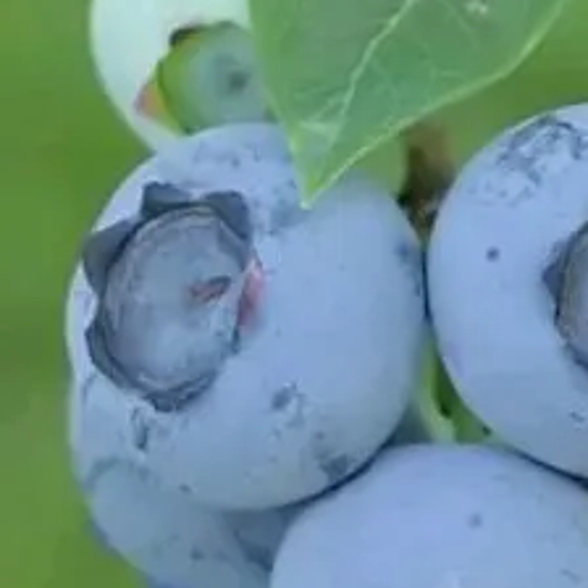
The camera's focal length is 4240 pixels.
- how wide would u say the blueberry near (248, 321) is
Measure in centimeters.
- Close to 1.6 cm.
- How long would a straight line from the blueberry cluster near (381, 489) to the blueberry near (248, 321) be in centimeters?
- About 0.9 cm.
